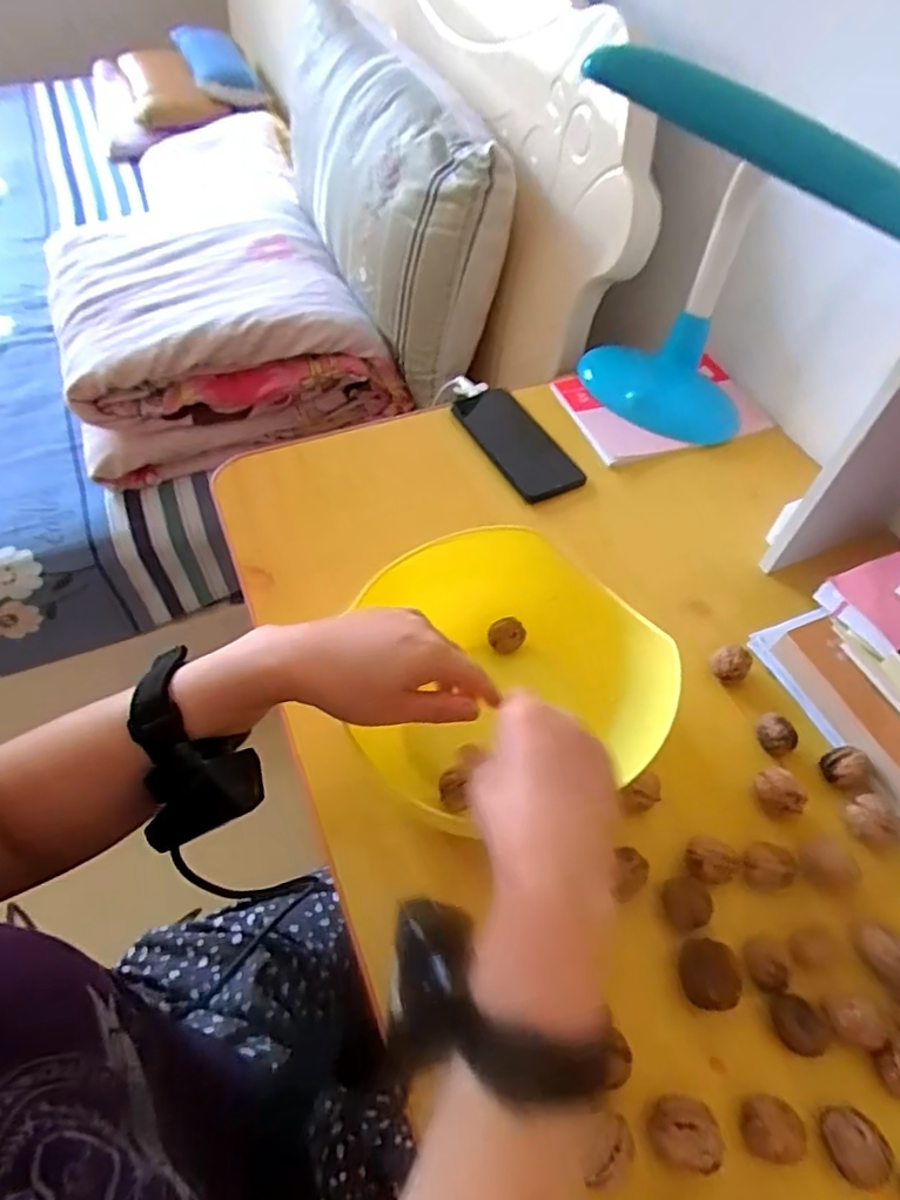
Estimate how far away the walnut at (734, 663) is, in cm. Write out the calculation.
Opposite edges: (709, 663), (753, 663)
Real size: about 3.4 cm
Size in the image = 753 - 709 = 44 px
Focal length: about 650 px
Distance = focal length * real size / size in the image = 650 * 3.4 / 44 = 50.2 cm
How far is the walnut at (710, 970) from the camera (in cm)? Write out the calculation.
Opposite edges: (709, 937), (709, 1012)
Real size: about 4.5 cm
Size in the image = 1012 - 937 = 75 px
Distance = focal length * real size / size in the image = 650 * 4.5 / 75 = 39.0 cm
